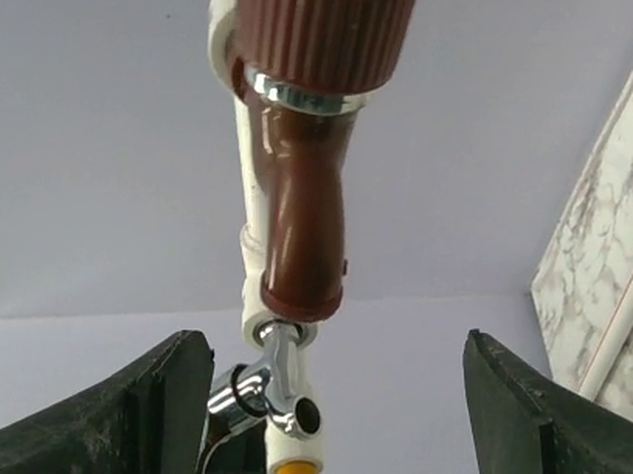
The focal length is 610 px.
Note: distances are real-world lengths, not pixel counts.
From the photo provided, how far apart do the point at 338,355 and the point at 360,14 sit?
0.914 meters

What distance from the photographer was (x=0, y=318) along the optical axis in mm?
1034

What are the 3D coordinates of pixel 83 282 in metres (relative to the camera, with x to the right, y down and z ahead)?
(-0.358, 0.071, 0.958)

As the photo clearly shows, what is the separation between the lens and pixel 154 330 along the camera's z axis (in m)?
1.027

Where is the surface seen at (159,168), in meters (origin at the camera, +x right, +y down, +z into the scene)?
(-0.190, -0.083, 0.761)

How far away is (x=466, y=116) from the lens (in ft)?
2.380

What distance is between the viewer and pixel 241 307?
104.5 cm

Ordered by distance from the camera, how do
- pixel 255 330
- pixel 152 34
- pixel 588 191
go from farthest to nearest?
pixel 588 191 → pixel 152 34 → pixel 255 330

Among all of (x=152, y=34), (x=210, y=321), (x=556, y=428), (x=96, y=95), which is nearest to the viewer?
(x=556, y=428)

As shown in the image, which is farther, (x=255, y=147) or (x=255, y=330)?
(x=255, y=330)

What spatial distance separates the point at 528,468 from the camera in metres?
0.088

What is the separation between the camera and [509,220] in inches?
35.05

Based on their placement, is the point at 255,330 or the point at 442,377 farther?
the point at 442,377

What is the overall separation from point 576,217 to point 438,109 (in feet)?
0.868

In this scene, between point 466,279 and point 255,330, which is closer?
point 255,330

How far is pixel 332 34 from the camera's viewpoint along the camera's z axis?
0.114 m

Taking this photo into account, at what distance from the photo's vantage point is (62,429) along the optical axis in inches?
3.49

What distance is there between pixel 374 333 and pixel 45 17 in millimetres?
661

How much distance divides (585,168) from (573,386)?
0.306 metres

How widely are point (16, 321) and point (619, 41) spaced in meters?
0.979

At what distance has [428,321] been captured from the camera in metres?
1.028

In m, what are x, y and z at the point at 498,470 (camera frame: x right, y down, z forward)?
(0.034, 0.043, 0.108)

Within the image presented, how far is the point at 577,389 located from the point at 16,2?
79.1 centimetres
